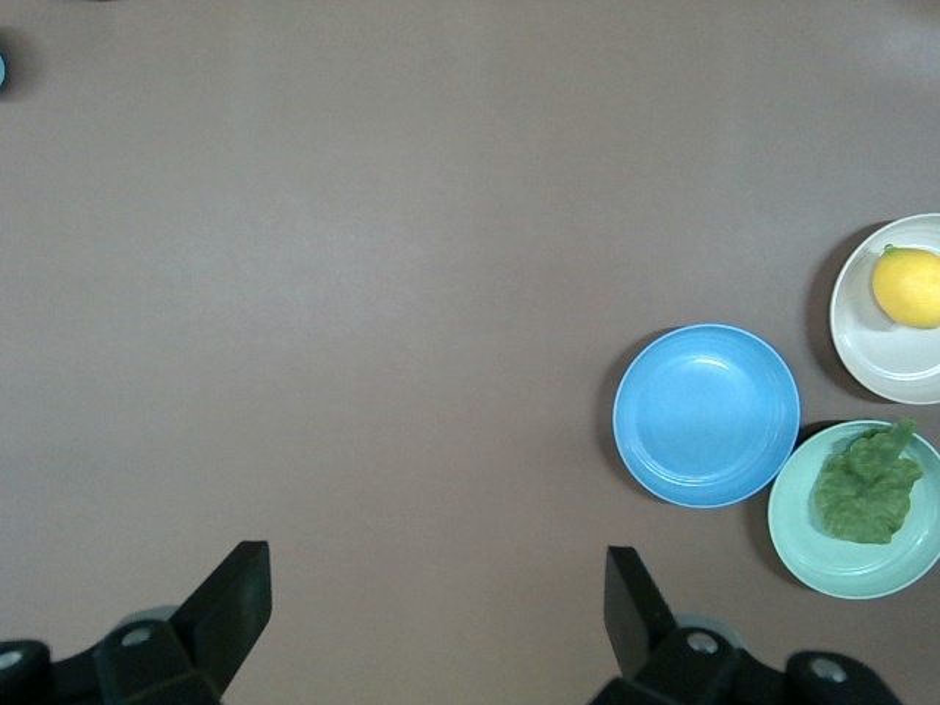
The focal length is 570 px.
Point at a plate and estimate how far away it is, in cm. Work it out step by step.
Location: (707, 403)
Endpoints: (640, 482), (772, 349)
Span in pixels = sqrt((772 - 640)**2 + (482 - 349)**2) = 187 px
True span ~ 19.8 cm
Distance from the camera = focal length * true span / span in pixels = 570 * 19.8 / 187 = 60.4 cm
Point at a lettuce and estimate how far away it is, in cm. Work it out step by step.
Location: (862, 488)
Endpoints: (846, 539), (887, 428)
Span in pixels = sqrt((887 - 846)**2 + (539 - 428)**2) = 118 px
True span ~ 13.1 cm
Distance from the camera = focal length * true span / span in pixels = 570 * 13.1 / 118 = 63.3 cm
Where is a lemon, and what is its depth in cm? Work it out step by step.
Location: (905, 279)
Endpoints: (906, 247), (906, 325)
Span in pixels = 325 - 247 = 78 px
True span ~ 7.7 cm
Distance from the camera = focal length * true span / span in pixels = 570 * 7.7 / 78 = 56.3 cm
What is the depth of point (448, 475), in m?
0.64
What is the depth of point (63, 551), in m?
0.66
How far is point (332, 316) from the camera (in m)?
0.63
